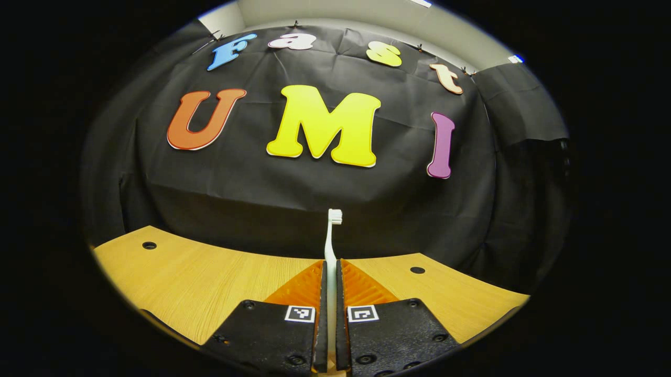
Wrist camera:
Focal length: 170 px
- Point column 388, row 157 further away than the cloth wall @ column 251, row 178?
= yes
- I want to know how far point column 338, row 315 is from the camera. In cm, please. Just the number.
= 6.4
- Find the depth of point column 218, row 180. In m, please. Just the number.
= 0.401
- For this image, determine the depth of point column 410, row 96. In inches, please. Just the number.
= 21.8
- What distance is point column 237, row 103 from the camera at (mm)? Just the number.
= 406
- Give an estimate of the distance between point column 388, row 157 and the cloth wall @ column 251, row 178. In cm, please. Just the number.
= 43.1
